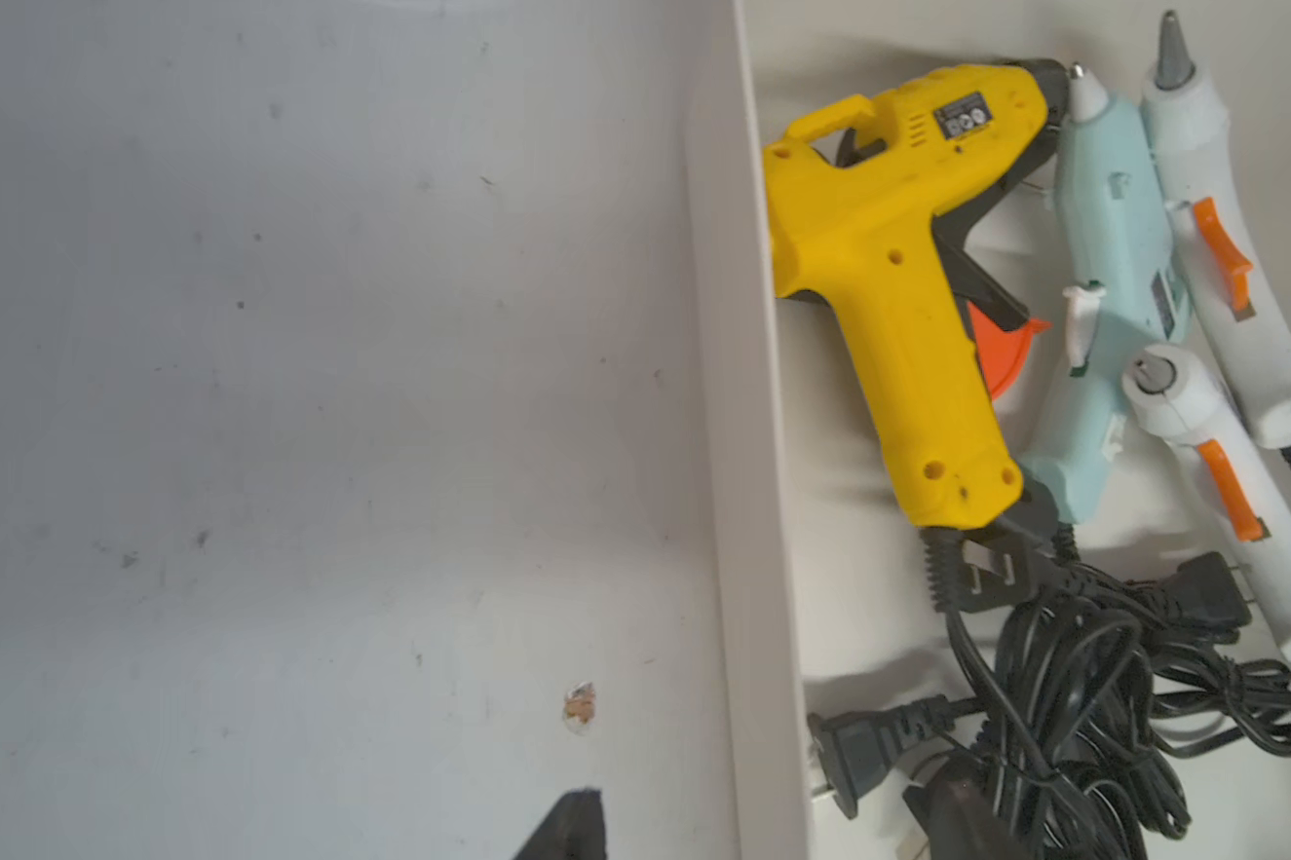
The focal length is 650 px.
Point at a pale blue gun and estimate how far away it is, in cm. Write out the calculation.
Location: (1131, 304)
Edge pixels: (1088, 519), (1138, 112)
Span in pixels = sqrt((1138 - 1088)^2 + (519 - 112)^2) = 410 px
True span: about 13.8 cm
Distance = focal length * true span / span in pixels = 650 * 13.8 / 410 = 21.9 cm
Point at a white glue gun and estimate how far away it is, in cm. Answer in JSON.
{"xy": [1177, 397], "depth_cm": 21.6}
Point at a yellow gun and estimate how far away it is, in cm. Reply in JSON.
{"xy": [871, 218], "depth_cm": 19.3}
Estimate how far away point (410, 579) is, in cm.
18.1
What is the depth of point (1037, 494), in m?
0.217
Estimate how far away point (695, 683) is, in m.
0.201
